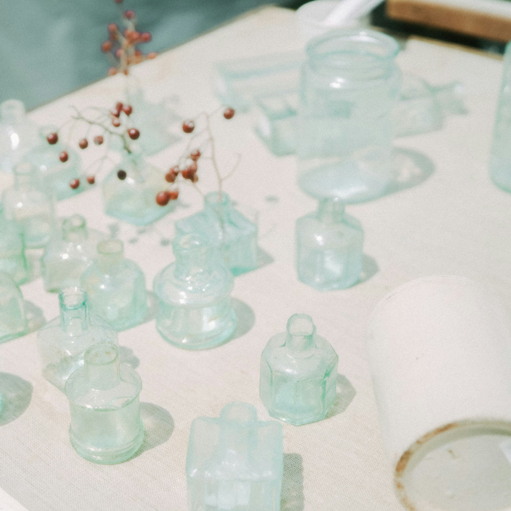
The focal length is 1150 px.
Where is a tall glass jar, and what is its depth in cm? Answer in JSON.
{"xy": [347, 114], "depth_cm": 78.1}
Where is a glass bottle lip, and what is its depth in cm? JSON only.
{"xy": [356, 38], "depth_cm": 78.0}
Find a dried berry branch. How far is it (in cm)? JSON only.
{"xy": [196, 155], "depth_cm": 69.8}
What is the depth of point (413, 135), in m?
0.862
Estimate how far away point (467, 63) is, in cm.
95.4
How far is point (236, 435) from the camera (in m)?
0.574
